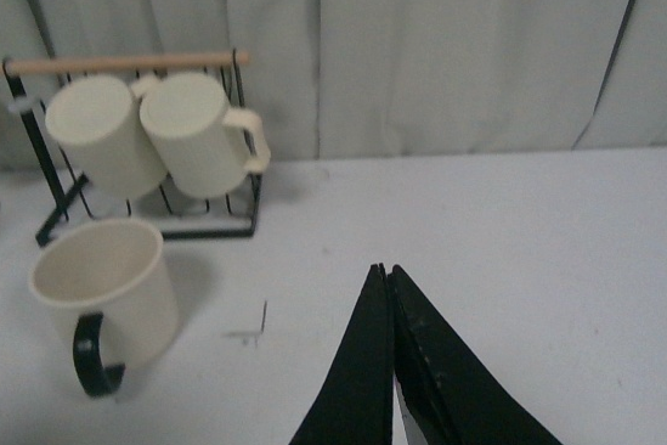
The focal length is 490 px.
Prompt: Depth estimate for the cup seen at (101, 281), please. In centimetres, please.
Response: 40 centimetres.

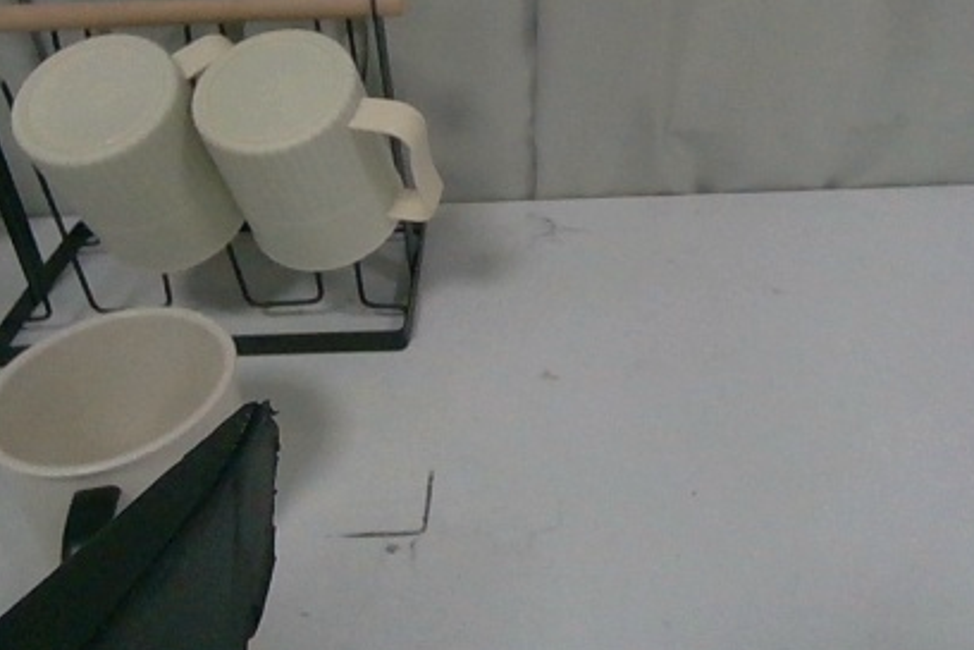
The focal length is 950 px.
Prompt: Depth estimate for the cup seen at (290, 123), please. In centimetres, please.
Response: 41 centimetres.

